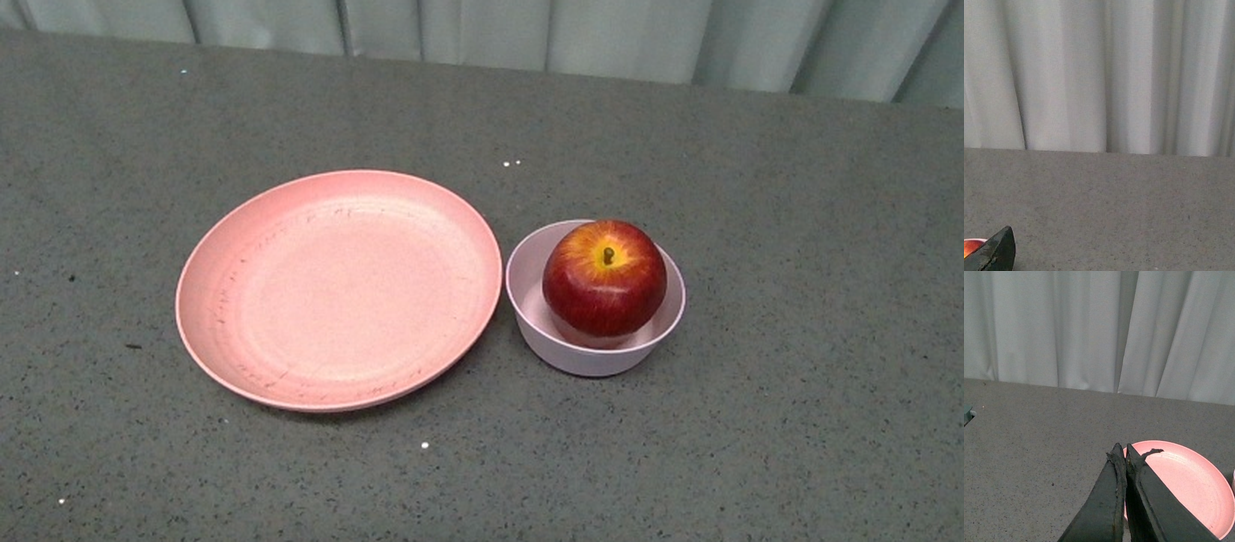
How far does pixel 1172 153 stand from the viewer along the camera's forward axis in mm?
766

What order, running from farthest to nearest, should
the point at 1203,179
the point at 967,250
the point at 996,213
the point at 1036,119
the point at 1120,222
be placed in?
the point at 1036,119, the point at 1203,179, the point at 996,213, the point at 1120,222, the point at 967,250

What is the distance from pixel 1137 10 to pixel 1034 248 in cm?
42.6

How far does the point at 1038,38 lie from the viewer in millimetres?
649

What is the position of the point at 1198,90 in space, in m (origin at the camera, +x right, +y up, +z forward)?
(0.195, 0.088, 0.674)

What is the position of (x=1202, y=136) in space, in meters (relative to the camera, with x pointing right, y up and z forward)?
(0.214, -0.002, 0.710)

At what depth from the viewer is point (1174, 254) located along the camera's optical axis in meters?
0.47

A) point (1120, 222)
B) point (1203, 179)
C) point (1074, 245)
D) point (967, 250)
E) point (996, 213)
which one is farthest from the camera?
point (1203, 179)

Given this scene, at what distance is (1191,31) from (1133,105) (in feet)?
0.57

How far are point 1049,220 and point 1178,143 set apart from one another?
1.128 ft

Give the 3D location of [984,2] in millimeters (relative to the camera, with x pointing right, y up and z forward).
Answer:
(-194, 226, 614)

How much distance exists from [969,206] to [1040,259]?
18.7 cm

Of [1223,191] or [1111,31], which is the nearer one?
[1223,191]

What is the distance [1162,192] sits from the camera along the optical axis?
0.60m

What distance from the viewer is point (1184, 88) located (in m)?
0.69

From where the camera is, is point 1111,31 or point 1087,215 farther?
point 1111,31

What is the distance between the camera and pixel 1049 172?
67.3 centimetres

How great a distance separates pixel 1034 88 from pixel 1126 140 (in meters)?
0.22

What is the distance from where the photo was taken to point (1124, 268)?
0.45 m

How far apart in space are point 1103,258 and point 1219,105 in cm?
38.7

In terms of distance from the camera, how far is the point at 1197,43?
0.64m

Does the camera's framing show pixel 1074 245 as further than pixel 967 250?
Yes

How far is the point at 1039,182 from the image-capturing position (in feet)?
2.11
